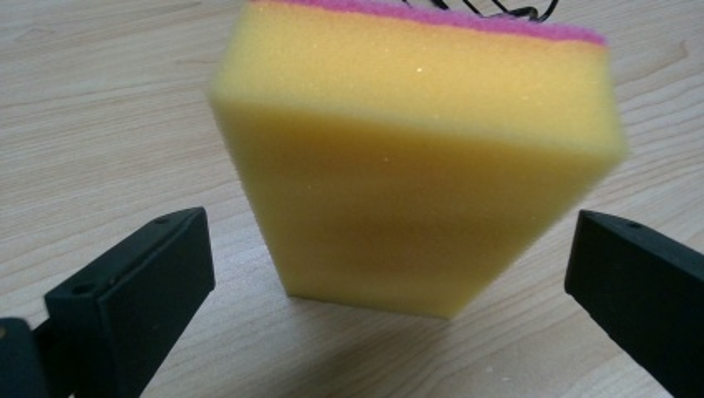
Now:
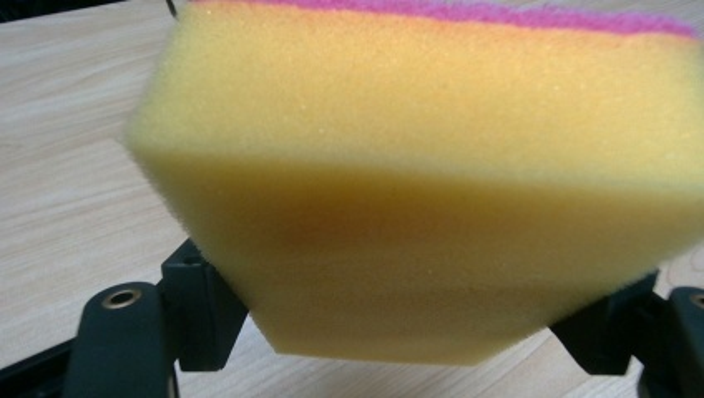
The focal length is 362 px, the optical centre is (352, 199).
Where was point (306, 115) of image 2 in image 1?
moved
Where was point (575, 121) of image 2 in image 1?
moved
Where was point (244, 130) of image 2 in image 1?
moved
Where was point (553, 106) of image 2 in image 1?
moved
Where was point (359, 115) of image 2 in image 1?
moved
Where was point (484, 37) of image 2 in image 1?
moved
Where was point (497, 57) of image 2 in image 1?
moved
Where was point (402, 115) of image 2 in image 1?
moved
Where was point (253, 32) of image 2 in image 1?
moved
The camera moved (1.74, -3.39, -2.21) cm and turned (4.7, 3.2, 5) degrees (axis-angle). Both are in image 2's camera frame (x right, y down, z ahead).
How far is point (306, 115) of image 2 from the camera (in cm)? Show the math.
In image 1: it moved, so can't triangulate
Estimated depth ≈ 3.4 cm
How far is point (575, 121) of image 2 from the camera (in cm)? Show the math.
In image 1: it moved, so can't triangulate
Estimated depth ≈ 3.5 cm
